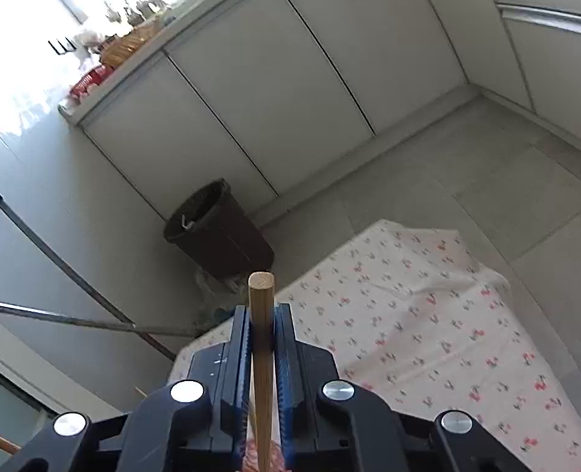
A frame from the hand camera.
Looking at this photo, what's the depth of the spot at pixel (351, 318)?
=> roughly 530 millimetres
Looking at this photo, what's the depth of the spot at pixel (197, 215)?
=> roughly 1240 millimetres
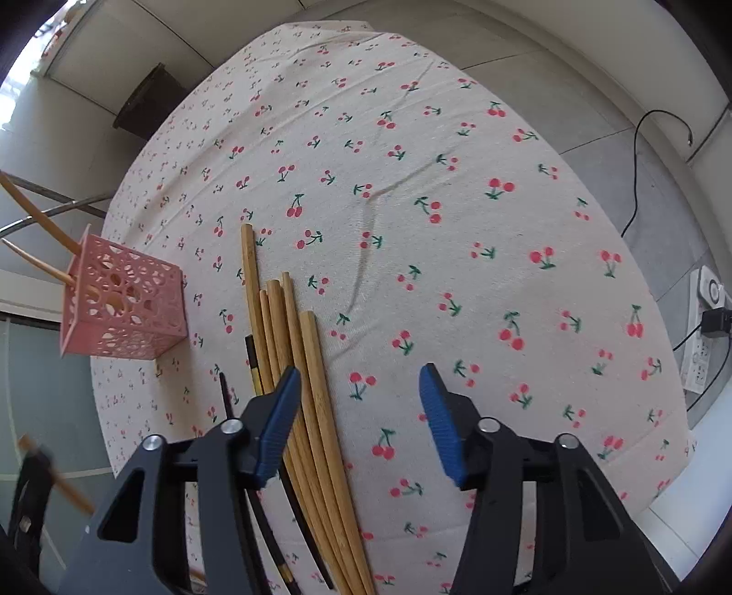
Looking at this photo, what's the depth of the spot at pixel (258, 340)?
=> roughly 162 millimetres
Looking at this photo, what's the depth of the spot at pixel (489, 130)?
=> roughly 138 millimetres
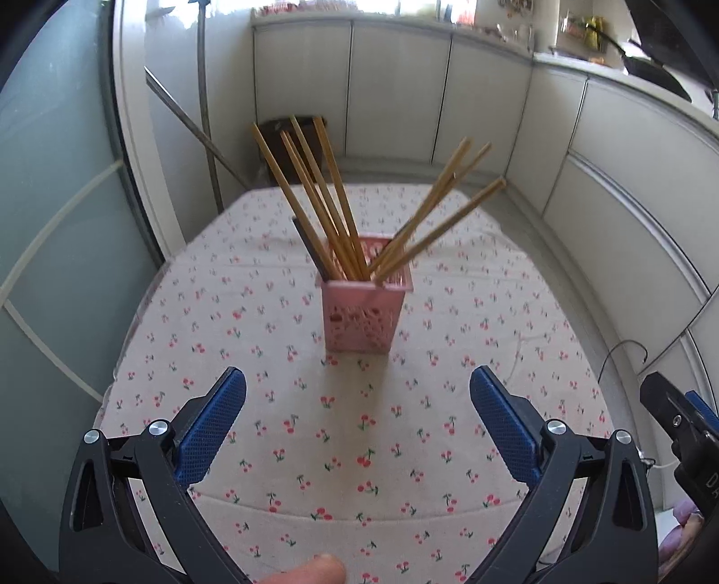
Looking at this photo, what's the depth of the spot at pixel (498, 173)?
=> roughly 1181 millimetres
Looking at this photo, what's the depth of the spot at pixel (510, 166)?
=> roughly 1121 millimetres
